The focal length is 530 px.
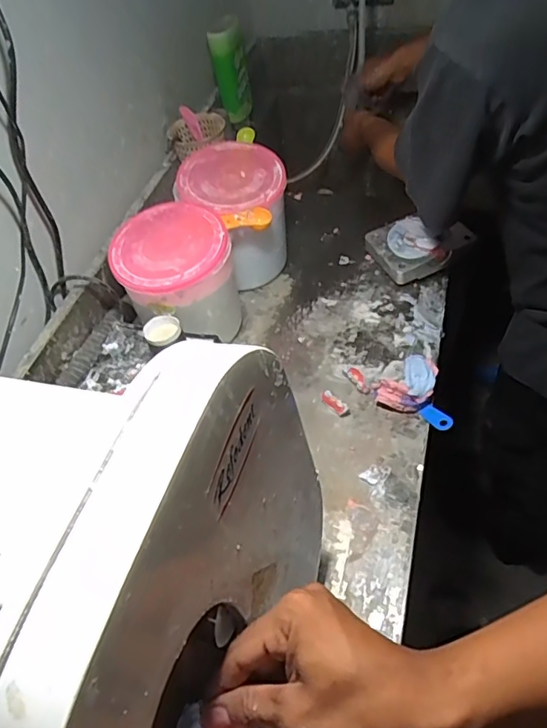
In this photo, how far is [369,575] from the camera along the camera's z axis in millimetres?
561

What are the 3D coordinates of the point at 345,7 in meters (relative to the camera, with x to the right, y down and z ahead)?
(0.149, -0.742, 1.104)

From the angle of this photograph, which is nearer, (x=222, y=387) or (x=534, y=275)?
(x=222, y=387)

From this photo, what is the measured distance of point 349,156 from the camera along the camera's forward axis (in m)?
1.004

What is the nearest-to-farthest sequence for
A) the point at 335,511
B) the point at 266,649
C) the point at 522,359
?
the point at 266,649, the point at 335,511, the point at 522,359

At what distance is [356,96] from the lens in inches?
40.16

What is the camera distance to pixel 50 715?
0.195m

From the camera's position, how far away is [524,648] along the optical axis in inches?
11.88

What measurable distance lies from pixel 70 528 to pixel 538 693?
0.256m

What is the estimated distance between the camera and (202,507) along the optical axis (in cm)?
27.8

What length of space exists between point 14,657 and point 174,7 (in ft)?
3.456

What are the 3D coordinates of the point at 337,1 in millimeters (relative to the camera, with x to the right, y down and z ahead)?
(133, -757, 1108)

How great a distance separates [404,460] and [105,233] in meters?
0.552

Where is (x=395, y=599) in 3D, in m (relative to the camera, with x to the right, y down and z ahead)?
(0.123, 0.238, 0.544)

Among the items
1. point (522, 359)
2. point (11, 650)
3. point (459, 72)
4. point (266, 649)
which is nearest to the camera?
point (11, 650)

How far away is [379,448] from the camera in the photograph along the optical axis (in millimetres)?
649

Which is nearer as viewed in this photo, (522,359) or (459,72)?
(459,72)

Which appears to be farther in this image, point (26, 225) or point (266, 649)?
point (26, 225)

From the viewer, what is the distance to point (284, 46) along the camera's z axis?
3.964 feet

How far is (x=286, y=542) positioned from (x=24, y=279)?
48.9 centimetres

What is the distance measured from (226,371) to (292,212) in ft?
2.373

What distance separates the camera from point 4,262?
650mm

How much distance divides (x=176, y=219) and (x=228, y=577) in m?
0.515
